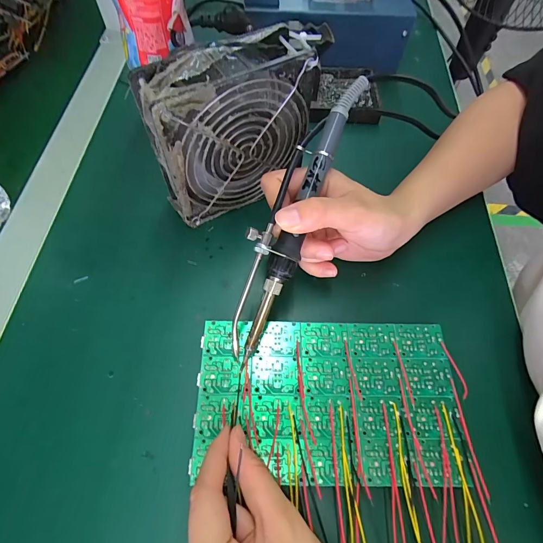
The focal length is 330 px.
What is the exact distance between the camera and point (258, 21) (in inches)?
12.96

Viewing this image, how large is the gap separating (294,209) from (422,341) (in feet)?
0.446

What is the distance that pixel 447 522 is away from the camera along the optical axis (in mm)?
194

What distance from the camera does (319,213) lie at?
210 millimetres

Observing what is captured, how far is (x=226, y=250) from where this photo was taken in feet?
0.944

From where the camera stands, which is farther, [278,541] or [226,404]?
[226,404]

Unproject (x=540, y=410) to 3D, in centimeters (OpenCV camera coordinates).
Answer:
(16.4, 8.5, 20.2)

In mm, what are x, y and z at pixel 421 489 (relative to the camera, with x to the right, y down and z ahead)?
(90, 131, 200)

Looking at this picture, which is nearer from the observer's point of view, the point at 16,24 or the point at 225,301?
the point at 225,301

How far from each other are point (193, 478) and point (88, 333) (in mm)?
131

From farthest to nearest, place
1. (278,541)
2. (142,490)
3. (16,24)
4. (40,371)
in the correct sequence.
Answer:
(16,24) > (40,371) > (142,490) > (278,541)

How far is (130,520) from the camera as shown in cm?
20.0

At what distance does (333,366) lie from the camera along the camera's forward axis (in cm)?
23.3

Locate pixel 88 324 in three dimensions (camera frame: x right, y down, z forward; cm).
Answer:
(-14.0, 4.1, 25.5)

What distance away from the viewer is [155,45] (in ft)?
0.906

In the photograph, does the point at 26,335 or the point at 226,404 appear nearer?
the point at 226,404

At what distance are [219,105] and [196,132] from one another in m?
0.022

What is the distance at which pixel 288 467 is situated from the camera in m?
0.203

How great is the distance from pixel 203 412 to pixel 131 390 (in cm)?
5.8

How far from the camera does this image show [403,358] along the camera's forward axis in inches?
9.34

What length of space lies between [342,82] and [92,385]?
0.402 meters

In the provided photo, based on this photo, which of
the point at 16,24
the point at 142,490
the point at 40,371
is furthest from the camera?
the point at 16,24

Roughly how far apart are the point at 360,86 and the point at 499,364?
0.229 meters
